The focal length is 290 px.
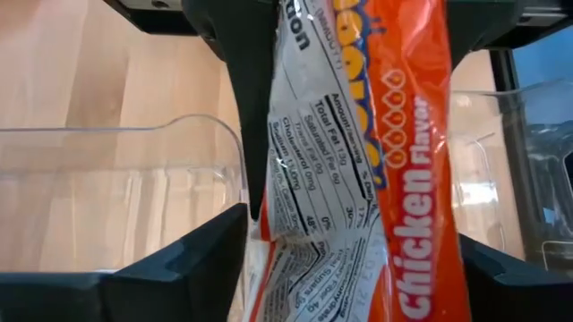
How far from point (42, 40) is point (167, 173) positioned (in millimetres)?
183

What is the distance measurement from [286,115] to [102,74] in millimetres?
289

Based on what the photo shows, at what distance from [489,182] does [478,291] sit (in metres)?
0.318

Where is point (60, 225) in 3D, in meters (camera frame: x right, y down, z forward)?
(-0.199, 0.054, 0.249)

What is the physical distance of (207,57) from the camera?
0.996 feet

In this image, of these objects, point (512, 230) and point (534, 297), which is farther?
point (512, 230)

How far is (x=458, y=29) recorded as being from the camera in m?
0.095

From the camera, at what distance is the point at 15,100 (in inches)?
10.49

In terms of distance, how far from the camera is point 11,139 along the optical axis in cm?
25.9

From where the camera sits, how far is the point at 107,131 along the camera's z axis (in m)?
0.273

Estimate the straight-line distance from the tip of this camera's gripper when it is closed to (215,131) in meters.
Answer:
0.203

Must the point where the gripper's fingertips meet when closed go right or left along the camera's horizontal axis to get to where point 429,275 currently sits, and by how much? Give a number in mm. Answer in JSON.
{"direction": "right", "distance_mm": 17}

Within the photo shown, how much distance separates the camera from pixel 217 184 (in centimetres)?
27.7

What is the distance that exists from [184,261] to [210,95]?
256 millimetres

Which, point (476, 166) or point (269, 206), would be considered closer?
point (269, 206)

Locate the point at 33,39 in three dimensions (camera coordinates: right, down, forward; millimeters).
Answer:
(-250, -122, 281)

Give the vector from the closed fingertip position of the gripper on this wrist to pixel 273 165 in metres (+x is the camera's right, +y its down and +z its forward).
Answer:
(-0.014, -0.019, -0.033)

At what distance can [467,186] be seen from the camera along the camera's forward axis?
0.315 metres

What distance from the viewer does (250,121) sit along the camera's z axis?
0.296 feet

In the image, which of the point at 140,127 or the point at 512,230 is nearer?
the point at 140,127

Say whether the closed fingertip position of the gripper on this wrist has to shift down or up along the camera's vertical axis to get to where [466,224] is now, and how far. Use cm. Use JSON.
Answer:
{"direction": "down", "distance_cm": 4.6}

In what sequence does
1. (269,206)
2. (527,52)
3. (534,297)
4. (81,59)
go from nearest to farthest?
(534,297), (269,206), (81,59), (527,52)

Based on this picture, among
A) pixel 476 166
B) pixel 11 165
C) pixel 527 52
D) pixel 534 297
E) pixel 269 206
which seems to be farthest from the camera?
pixel 527 52

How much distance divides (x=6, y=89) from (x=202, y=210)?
0.214 meters

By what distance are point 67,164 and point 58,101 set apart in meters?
0.063

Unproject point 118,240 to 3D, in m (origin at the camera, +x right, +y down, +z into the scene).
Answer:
(-0.150, 0.067, 0.254)

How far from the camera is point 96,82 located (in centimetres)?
28.1
